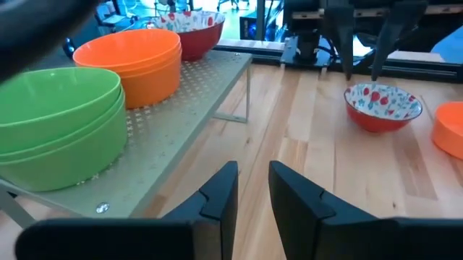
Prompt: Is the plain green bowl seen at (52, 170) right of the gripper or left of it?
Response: left

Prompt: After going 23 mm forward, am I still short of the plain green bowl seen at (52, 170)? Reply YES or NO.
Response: YES

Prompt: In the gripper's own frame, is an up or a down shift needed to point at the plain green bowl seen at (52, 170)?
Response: down

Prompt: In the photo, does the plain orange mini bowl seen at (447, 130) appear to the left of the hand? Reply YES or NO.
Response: NO

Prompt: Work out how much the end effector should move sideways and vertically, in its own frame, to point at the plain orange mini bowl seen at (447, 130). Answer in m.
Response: 0.323 right, then 0.065 down

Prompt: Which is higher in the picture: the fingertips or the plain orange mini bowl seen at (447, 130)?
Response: the plain orange mini bowl seen at (447, 130)

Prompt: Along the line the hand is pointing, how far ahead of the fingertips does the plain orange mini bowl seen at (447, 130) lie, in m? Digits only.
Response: 0.245

